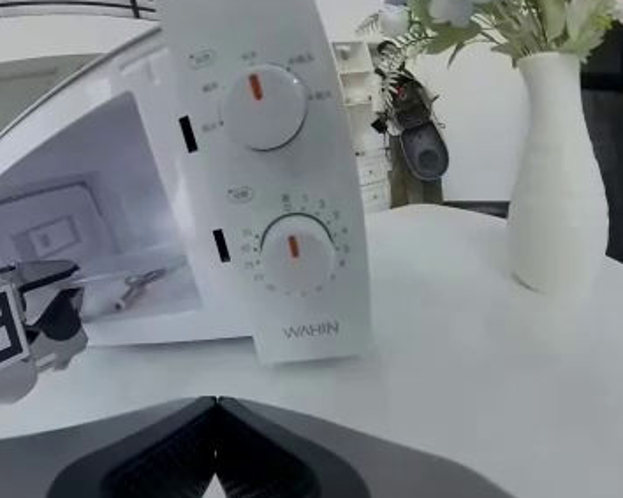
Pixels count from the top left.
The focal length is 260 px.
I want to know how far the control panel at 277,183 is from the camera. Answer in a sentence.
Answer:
In this image, the depth of the control panel at 277,183 is roughly 0.134 meters.
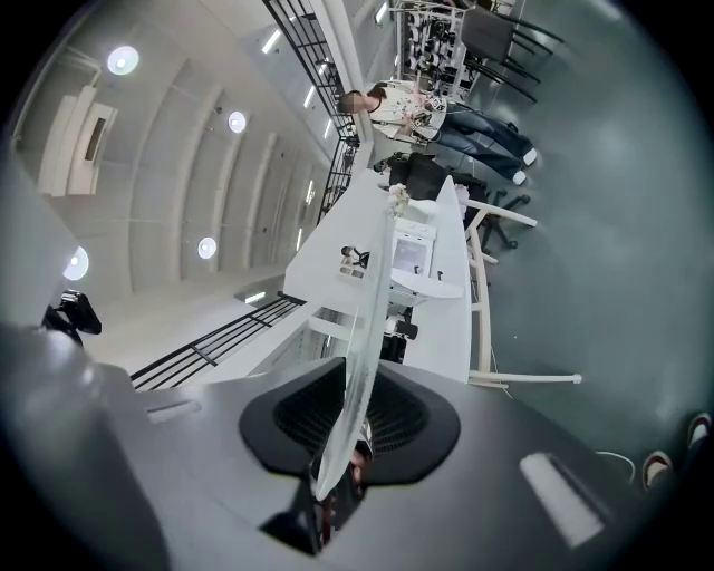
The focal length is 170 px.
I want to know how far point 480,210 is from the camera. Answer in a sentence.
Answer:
In this image, the depth of point 480,210 is roughly 0.984 meters.
